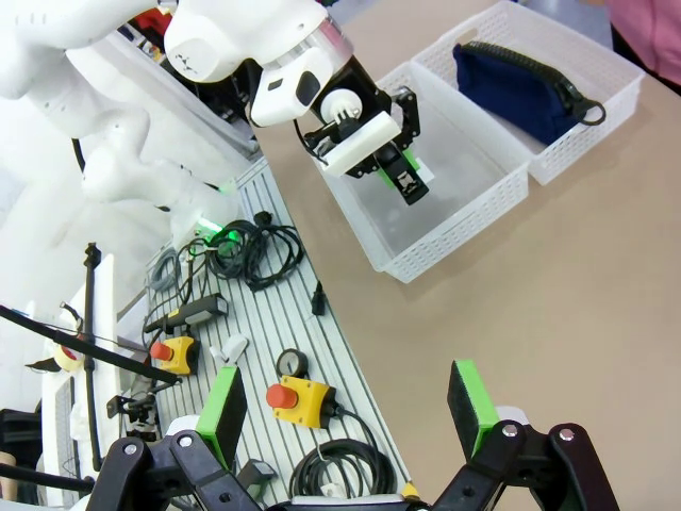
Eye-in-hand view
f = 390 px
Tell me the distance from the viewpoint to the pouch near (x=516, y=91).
about 440 mm
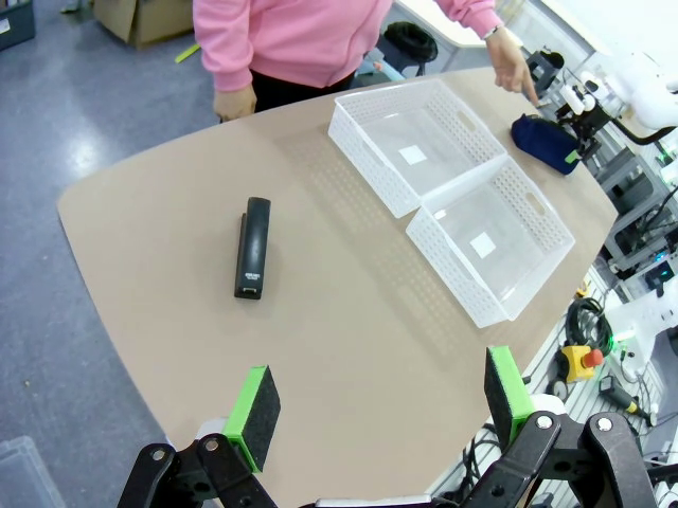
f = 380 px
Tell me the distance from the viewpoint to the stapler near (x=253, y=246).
about 435 mm
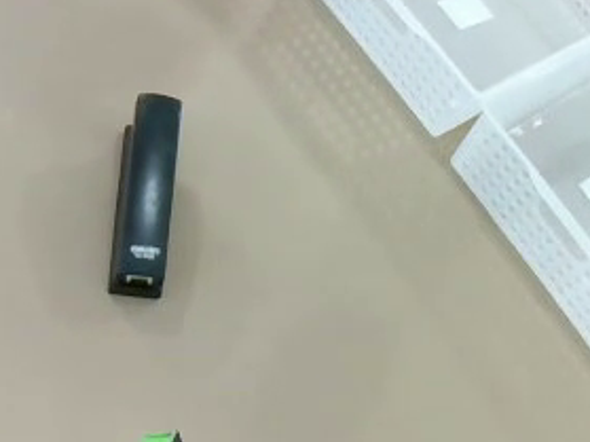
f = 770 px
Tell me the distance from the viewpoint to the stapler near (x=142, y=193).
about 437 mm
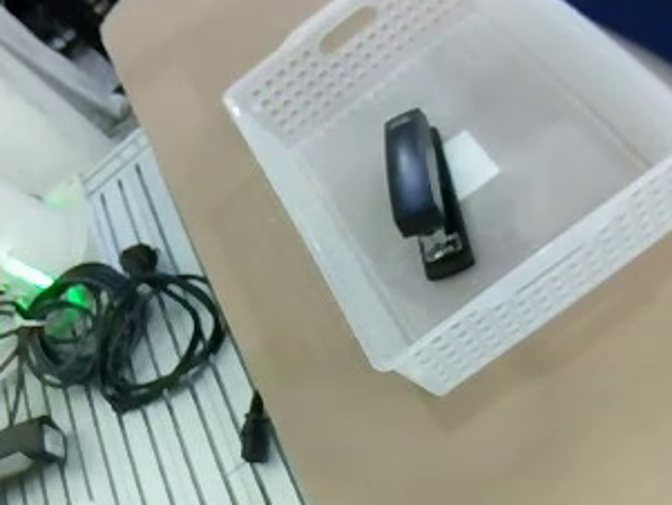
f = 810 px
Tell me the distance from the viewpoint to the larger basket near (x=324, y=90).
about 630 mm
